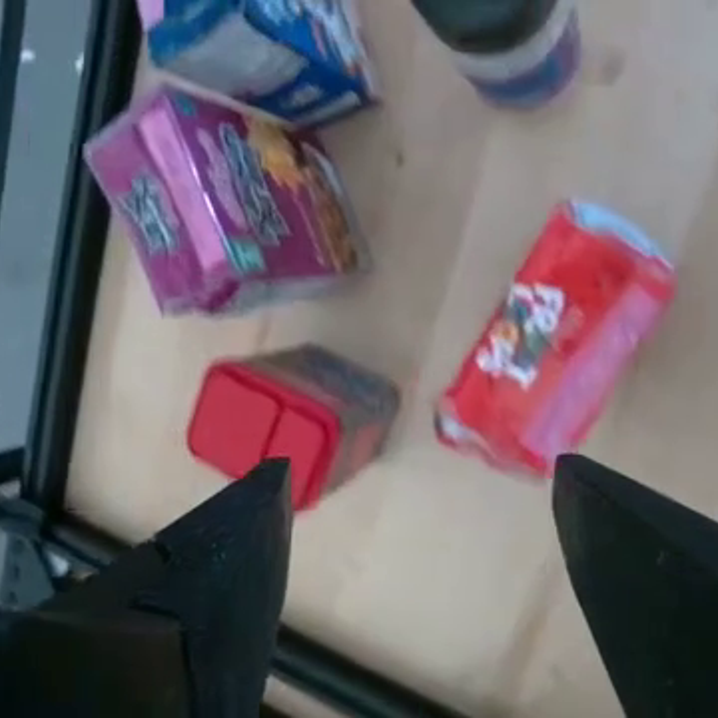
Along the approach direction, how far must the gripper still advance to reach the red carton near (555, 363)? 0.057 m
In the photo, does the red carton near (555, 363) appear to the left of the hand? No
